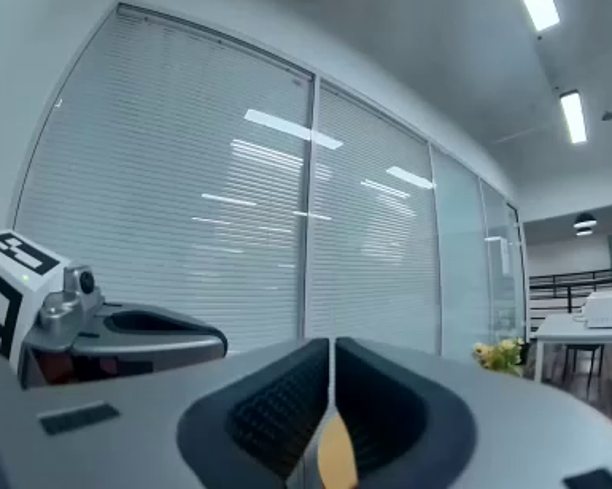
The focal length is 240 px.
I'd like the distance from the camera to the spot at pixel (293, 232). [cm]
That's 105.0cm.
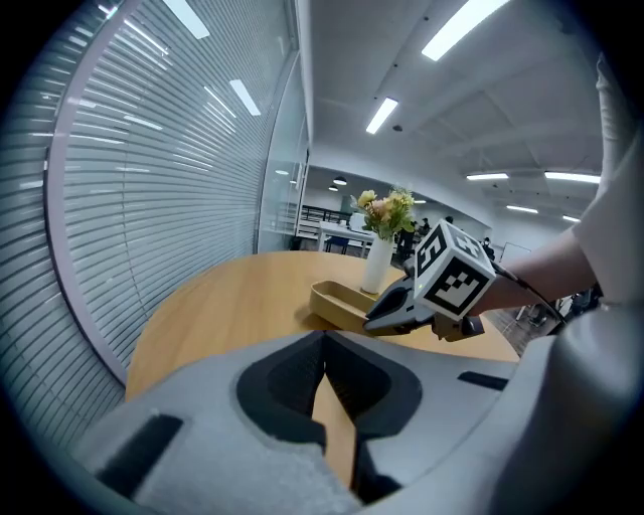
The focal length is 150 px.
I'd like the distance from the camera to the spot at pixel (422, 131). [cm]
That's 291.2cm.
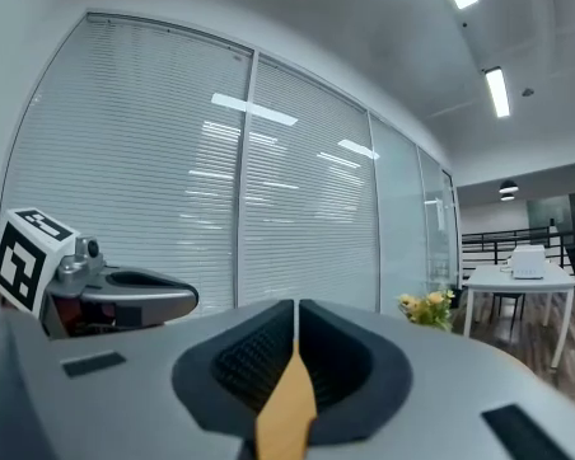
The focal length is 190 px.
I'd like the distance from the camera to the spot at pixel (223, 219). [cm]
That's 85.7cm.
